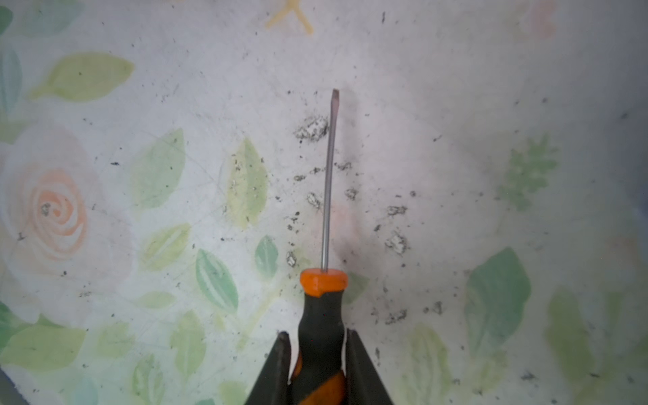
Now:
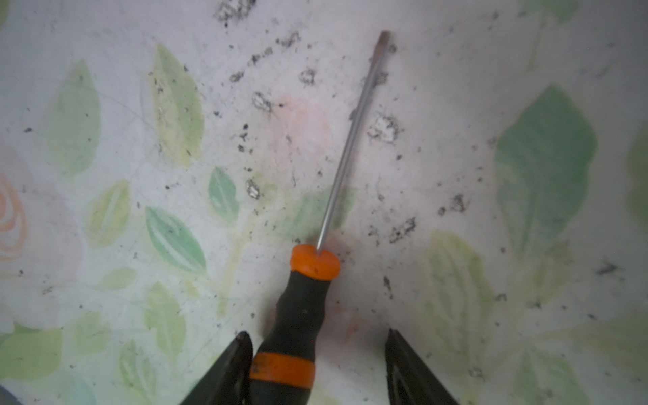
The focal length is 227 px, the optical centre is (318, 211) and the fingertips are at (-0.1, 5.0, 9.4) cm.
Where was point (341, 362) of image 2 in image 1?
out of view
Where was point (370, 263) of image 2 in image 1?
[368, 335]
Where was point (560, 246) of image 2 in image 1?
[500, 353]
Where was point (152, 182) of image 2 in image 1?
[210, 231]
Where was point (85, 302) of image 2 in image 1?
[118, 312]
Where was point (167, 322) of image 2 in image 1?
[189, 346]
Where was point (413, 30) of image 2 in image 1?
[428, 186]
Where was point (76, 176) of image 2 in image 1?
[146, 209]
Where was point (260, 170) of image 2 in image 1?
[300, 247]
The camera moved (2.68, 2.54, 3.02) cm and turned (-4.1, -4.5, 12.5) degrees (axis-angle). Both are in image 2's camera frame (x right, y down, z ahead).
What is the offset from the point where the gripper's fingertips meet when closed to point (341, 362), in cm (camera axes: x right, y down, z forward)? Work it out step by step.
In image 1: out of view, so can't triangulate
Depth ≈ 10.1 cm
Right of the camera ≈ 1.1 cm
Down from the camera ≈ 6.3 cm
From the fingertips = (right, down, depth) − fingertips = (1.1, 6.3, 10.1) − (-0.1, 5.0, 9.4) = (1.2, 1.3, 0.7) cm
Would the fingertips close on that exact spot? maybe
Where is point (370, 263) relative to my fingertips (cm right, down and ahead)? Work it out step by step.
In image 1: (368, 335)
Lens distortion: small
With the camera's turn undone = (368, 335) rotated by (4.1, 4.5, -12.5) degrees = (409, 302)
Disparity in x = 409 − 370 = 39 px
Pixels from centre = 409 − 318 = 91 px
Depth = (focal length × move right − pixels from centre × move ahead) ÷ disparity = (227 × 2.68 − 91 × 3.02) ÷ 39 = (608.36 − 274.82) ÷ 39 = 333.54 ÷ 39 = 8.6 cm
Right of the camera ≈ 2.0 cm
Down from the camera ≈ 1.8 cm
From the fingertips = (right, down, depth) − fingertips = (2.0, 1.8, 8.6) − (-0.1, 5.0, 9.4) = (2.1, -3.2, -0.8) cm
Would the fingertips close on that exact spot? no
